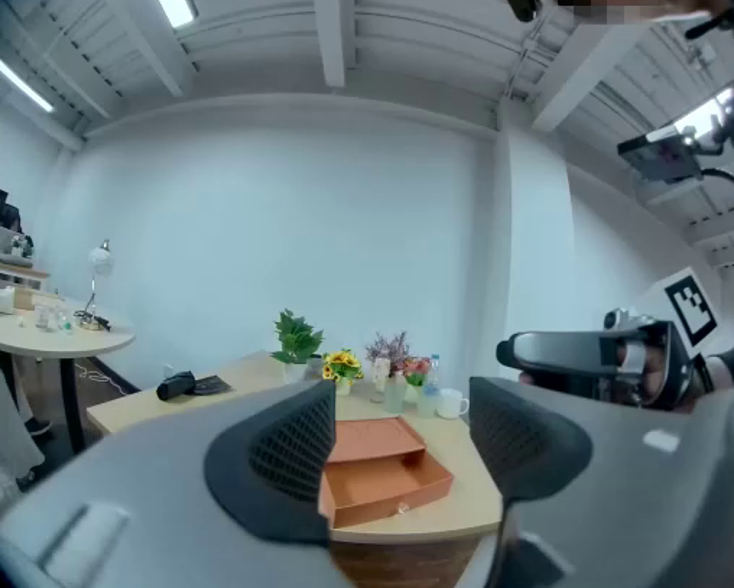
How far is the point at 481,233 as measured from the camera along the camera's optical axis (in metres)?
1.356

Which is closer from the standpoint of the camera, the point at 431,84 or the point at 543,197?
the point at 543,197

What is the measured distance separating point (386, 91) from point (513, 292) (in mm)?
1748

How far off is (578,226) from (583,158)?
0.781 metres

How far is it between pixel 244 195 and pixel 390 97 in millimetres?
1294

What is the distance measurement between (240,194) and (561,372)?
5.737ft

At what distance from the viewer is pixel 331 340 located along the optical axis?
130.3cm

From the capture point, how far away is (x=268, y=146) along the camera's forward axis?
4.473 feet

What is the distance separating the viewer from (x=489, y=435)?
0.072 m

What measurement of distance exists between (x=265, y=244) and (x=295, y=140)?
80.1cm

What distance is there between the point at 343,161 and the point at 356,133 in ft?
0.887

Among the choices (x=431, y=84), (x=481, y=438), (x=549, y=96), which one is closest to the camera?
(x=481, y=438)

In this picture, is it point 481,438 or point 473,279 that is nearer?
point 481,438

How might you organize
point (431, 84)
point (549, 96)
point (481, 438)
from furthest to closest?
point (431, 84) > point (549, 96) > point (481, 438)

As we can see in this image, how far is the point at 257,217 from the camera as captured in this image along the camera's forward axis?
1.333 meters

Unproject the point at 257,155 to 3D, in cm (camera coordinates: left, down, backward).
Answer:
(82.1, -97.6, -135.8)

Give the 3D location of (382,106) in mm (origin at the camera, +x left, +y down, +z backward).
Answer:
(-63, -1421, -1324)

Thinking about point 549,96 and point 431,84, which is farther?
point 431,84

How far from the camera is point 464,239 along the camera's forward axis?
1351 mm

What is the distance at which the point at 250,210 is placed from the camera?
4.378 feet

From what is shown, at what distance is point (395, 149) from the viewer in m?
1.376

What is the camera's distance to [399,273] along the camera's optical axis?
1.331 meters

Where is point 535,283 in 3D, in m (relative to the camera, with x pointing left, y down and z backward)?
(-1.007, -0.050, -1.073)
